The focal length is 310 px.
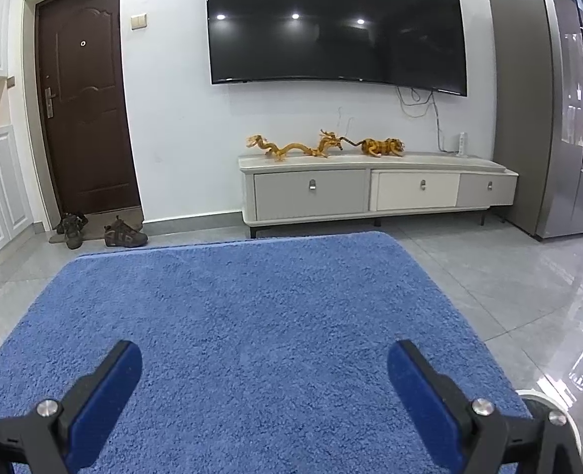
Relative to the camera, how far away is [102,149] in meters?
1.95

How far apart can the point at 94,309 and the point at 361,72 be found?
5.340ft

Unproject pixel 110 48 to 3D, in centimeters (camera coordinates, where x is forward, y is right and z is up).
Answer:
(164.6, -126.5, 140.3)

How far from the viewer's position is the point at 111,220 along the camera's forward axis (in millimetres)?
1928

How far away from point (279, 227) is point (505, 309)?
45.90 inches

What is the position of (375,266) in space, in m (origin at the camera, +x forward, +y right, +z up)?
(0.444, 0.124, -0.042)

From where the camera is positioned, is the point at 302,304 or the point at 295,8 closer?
the point at 302,304

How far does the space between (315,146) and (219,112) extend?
0.55 meters

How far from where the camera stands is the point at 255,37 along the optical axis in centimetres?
129.2

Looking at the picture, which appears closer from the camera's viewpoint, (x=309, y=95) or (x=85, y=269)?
(x=85, y=269)

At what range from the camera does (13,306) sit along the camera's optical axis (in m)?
1.03

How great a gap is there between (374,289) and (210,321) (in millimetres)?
211

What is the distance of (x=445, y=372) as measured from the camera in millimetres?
258

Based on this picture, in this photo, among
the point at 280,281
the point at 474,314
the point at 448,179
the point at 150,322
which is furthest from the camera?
the point at 448,179

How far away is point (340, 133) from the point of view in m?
1.65

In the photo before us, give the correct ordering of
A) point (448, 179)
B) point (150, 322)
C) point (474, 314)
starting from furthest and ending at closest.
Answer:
point (448, 179) → point (474, 314) → point (150, 322)

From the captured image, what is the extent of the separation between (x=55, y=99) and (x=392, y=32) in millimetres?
2381

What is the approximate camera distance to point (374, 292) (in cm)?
38.5

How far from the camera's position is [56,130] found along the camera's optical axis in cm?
179.3

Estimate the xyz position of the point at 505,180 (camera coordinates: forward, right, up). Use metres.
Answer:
(1.645, 1.409, 0.385)

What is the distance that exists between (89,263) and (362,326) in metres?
0.45

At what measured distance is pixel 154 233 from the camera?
5.537 ft

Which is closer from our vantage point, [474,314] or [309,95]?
[474,314]
